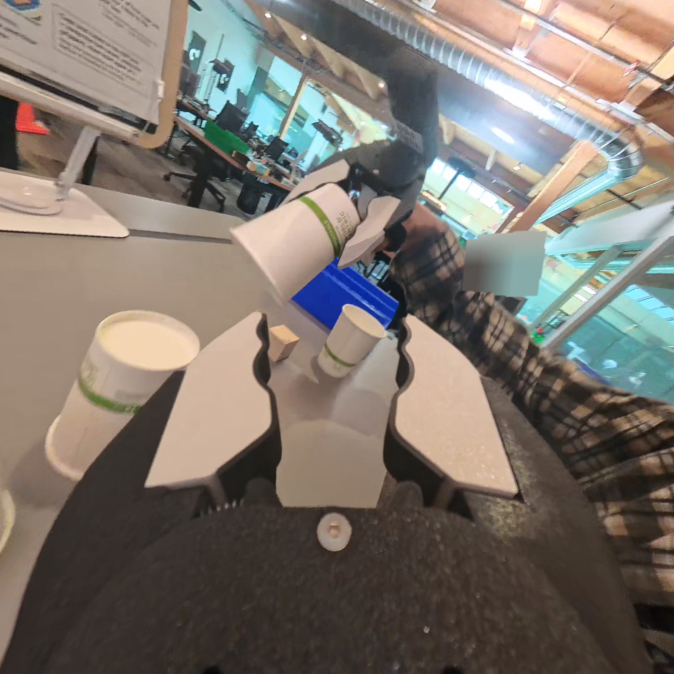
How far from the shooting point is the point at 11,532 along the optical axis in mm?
172

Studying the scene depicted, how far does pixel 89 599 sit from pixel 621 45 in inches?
187.45

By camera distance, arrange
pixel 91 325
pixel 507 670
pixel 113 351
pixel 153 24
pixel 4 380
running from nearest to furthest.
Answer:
pixel 507 670, pixel 113 351, pixel 4 380, pixel 91 325, pixel 153 24

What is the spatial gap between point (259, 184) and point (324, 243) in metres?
2.637

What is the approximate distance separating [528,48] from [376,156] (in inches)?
171.46

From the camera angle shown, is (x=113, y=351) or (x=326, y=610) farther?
(x=113, y=351)

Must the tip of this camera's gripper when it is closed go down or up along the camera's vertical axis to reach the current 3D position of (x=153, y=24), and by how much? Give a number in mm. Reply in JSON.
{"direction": "up", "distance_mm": 426}

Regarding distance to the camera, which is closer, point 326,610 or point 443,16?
point 326,610

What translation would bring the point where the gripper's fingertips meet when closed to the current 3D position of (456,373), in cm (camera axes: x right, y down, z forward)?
(3.9, 2.2, -5.3)

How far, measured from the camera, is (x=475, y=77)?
3080mm

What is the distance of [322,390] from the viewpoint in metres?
0.456

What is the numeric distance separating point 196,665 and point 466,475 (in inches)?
2.16

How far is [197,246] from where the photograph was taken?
60.8 centimetres

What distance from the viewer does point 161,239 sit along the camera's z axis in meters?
0.553

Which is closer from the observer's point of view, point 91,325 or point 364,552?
point 364,552

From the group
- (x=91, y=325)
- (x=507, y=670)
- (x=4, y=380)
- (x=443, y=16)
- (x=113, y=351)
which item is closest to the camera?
(x=507, y=670)

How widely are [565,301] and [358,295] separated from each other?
16.015 feet

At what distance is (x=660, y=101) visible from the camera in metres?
2.745

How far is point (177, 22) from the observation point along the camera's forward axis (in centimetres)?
42.1

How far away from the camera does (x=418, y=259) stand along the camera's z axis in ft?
1.228

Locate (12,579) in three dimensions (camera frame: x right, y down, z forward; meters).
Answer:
(-0.182, 0.136, 0.159)

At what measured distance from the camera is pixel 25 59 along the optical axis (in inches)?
12.16

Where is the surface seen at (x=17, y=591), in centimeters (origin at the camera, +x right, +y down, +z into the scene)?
(-17.7, 14.1, 15.6)

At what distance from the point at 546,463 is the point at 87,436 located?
25.9 centimetres

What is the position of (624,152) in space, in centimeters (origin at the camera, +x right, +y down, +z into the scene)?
(282.3, -180.7, 277.5)

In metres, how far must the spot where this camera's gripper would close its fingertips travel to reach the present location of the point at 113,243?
0.496

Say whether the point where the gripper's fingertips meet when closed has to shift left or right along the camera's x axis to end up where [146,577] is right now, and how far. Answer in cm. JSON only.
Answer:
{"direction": "left", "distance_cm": 2.8}
